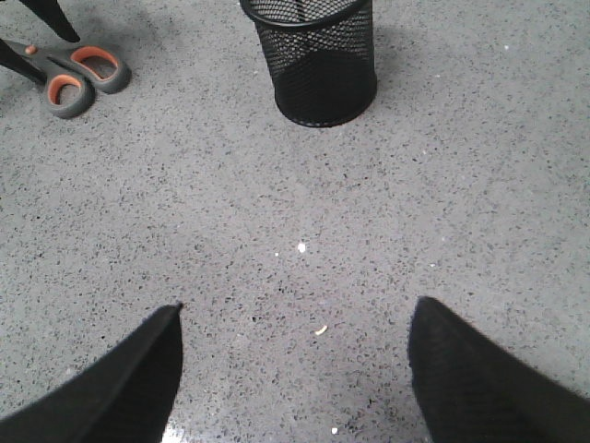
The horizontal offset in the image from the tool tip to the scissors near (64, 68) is 20.8 centimeters to the left.
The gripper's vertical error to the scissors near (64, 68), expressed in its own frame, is 4.7 centimeters up.
